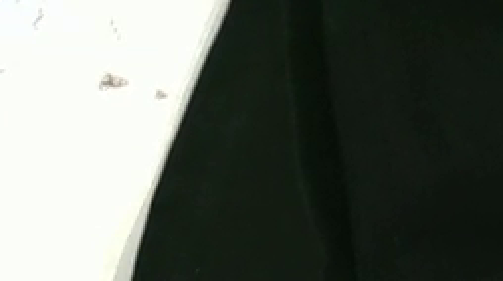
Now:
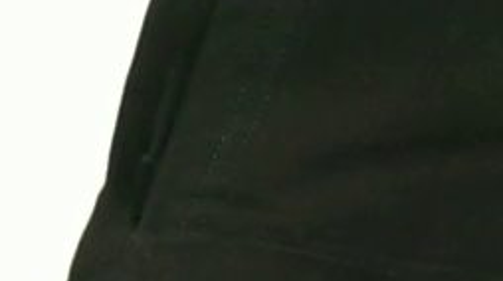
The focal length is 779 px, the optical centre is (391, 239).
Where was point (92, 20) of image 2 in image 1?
[124, 154]
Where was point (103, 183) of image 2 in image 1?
out of view
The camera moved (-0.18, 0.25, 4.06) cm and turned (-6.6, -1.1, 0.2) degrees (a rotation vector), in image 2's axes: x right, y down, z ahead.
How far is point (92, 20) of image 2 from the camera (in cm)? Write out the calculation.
In image 1: (124, 154)
Lens distortion: small
Corrected for the turn = (124, 154) rotated by (6.6, 1.1, -0.2) degrees = (135, 63)
Shift in x = 135 - 92 = 43 px
Pixels from centre = 135 - 391 = -256 px
Depth = (focal length * move right - pixels from centre * move ahead) / shift = (779 * (-0.18) - (-256) * 4.06) / 43 = (-140.22 - (-1039.36)) / 43 = 899.14 / 43 = 20.9 cm
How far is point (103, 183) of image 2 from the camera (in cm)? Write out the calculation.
In image 1: out of view, so can't triangulate
Depth by eye: about 22.8 cm
